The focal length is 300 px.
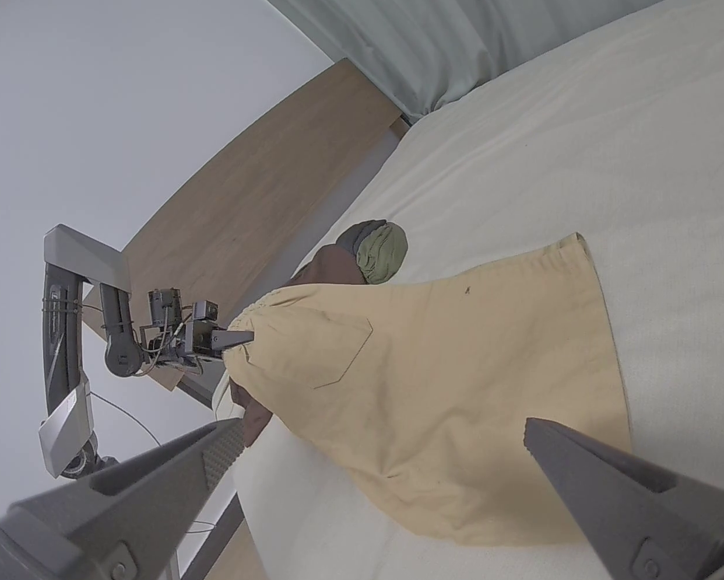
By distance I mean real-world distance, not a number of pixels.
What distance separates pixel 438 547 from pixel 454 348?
0.18 metres

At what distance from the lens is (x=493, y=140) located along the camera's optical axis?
1.845 feet

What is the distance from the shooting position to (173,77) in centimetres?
90.2

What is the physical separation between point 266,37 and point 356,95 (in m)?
0.51

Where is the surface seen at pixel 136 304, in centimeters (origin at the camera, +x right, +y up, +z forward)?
(-69.9, -5.3, 81.5)

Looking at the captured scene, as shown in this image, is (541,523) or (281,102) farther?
(281,102)

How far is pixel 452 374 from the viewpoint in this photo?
0.28m

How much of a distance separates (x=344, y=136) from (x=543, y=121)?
889 mm

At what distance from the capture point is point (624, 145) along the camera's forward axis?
10.80 inches

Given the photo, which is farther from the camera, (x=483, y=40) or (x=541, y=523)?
(x=483, y=40)

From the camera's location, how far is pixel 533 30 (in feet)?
2.39

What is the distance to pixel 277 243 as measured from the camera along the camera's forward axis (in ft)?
3.38

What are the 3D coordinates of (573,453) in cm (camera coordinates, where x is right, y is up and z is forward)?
(5.5, -4.4, 6.3)

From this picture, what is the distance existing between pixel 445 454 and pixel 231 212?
981 millimetres

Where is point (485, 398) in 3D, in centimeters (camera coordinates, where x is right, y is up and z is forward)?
(10.4, -9.4, 23.9)

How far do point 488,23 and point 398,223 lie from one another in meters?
0.91

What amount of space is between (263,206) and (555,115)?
2.990 feet

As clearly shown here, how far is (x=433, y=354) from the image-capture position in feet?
1.03

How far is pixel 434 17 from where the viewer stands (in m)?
0.87

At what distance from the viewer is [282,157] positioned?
41.59 inches

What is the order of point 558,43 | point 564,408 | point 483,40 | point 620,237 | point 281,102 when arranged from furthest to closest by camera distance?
point 281,102 > point 483,40 > point 558,43 > point 620,237 > point 564,408

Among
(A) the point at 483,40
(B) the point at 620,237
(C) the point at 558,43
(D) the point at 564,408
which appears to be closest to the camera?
(D) the point at 564,408

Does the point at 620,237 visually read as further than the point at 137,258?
No
